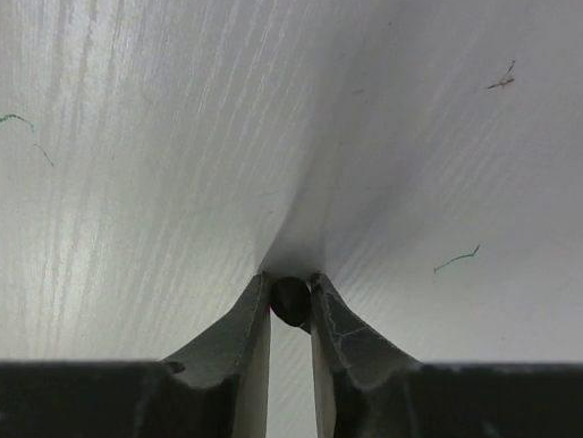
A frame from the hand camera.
| the spot at column 422, row 321 z-depth | 6.4in. |
| estimated depth of the spot at column 404, row 123 | 4.5in. |
| the spot at column 506, row 264 distance from the spot at column 317, row 261 | 2.5in. |
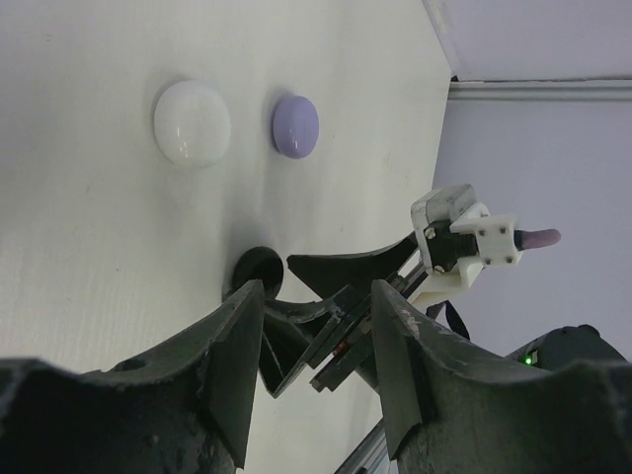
| the spot at column 292, row 27 z-depth | 11.9in. |
| estimated depth of the spot at column 57, row 197 | 6.8in. |
| the spot at column 41, row 133 distance from the spot at column 271, row 94 | 6.5in. |
